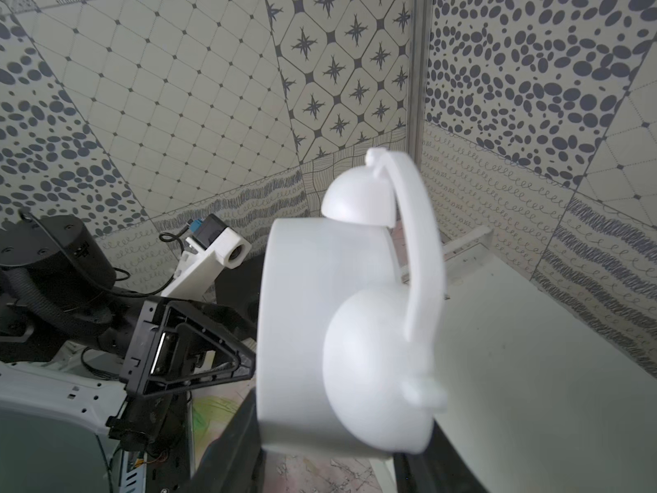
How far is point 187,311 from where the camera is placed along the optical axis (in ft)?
0.71

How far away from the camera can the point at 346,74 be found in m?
0.60

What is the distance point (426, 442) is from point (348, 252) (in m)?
0.05

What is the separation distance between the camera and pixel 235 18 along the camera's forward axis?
463mm

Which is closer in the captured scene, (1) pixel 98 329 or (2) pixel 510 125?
(1) pixel 98 329

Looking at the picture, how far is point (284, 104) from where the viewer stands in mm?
575

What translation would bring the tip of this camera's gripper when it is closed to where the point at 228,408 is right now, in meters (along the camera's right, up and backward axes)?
(-0.199, -0.251, -0.456)

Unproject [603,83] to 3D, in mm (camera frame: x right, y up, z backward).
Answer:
(372, 205, -372)

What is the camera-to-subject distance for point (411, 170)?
72mm

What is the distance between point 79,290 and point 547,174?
66.0 cm

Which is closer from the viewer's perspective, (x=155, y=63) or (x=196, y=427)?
(x=155, y=63)

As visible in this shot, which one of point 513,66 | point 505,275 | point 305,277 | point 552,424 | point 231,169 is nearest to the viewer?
point 305,277

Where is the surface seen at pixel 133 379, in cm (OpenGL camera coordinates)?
(-14.4, -9.2, -20.4)

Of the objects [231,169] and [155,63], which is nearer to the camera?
[155,63]

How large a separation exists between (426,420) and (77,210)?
69.4 cm

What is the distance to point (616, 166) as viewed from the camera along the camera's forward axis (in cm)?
39.2

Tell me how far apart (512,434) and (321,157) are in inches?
23.78

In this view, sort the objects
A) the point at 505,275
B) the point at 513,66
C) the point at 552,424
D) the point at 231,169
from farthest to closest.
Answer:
the point at 231,169 > the point at 513,66 > the point at 505,275 > the point at 552,424

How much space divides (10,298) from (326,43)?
0.59 m

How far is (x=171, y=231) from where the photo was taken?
2.055ft

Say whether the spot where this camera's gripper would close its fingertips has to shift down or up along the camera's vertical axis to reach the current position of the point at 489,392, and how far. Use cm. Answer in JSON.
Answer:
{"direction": "down", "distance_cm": 5.3}

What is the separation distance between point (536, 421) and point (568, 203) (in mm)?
419

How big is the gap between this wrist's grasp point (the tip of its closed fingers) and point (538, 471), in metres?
0.17

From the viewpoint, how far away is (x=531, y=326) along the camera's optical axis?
24.0cm

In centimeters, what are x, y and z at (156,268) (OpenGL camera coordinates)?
(-41.5, -5.0, -66.2)

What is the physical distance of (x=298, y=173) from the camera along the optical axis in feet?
2.22

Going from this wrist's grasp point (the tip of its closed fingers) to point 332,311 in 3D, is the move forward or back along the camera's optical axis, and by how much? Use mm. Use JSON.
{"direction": "back", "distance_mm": 25}
